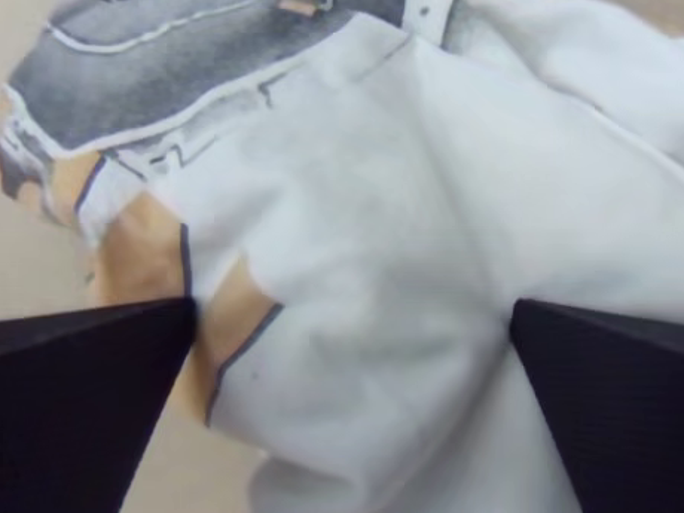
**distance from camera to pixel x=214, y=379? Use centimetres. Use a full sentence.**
The camera's distance to pixel x=214, y=379 comes out to 9.9 cm.

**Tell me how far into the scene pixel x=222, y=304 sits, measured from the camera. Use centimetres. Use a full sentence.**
From the lens, pixel x=222, y=304 is about 9.9 cm away.

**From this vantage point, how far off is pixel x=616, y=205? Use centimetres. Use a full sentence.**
In camera coordinates, pixel x=616, y=205 has a depth of 9.4 cm.

